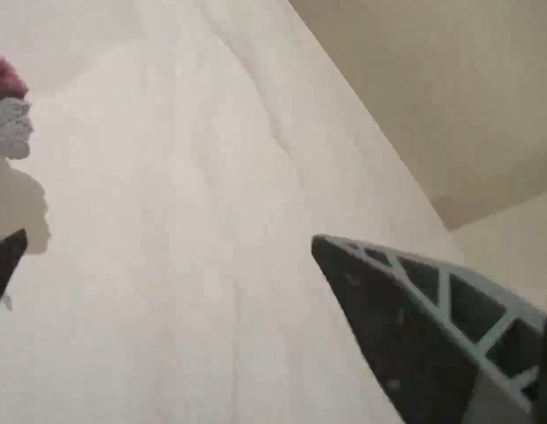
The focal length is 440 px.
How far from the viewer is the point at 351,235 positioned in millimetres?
587

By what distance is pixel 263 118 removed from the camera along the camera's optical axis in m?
0.50

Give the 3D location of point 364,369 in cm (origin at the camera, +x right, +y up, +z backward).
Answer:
(9.6, -16.5, -49.2)

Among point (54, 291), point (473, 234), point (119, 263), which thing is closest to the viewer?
point (54, 291)

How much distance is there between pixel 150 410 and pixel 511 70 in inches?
37.40

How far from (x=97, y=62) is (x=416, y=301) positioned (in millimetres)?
304

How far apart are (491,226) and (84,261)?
42.09 inches

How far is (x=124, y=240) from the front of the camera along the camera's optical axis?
0.28 m

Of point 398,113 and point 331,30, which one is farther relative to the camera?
point 398,113

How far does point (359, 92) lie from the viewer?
3.299 ft

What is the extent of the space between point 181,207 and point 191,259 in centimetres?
4.1

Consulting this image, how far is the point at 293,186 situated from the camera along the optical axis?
0.51 metres

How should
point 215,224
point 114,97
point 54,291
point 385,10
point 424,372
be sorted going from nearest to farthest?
point 424,372
point 54,291
point 114,97
point 215,224
point 385,10

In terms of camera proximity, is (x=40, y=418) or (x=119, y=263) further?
(x=119, y=263)

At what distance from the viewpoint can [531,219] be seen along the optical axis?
104.5 centimetres

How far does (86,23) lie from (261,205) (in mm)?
236

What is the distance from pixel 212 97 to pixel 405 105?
687mm

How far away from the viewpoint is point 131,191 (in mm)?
297

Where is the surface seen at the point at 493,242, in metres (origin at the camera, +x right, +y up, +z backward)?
(0.512, -0.077, -1.078)

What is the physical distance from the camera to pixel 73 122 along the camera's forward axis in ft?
0.89

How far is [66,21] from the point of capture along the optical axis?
0.29 m

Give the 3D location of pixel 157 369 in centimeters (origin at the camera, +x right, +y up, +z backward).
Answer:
(-6.8, -9.8, -27.1)

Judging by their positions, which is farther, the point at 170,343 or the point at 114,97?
the point at 114,97
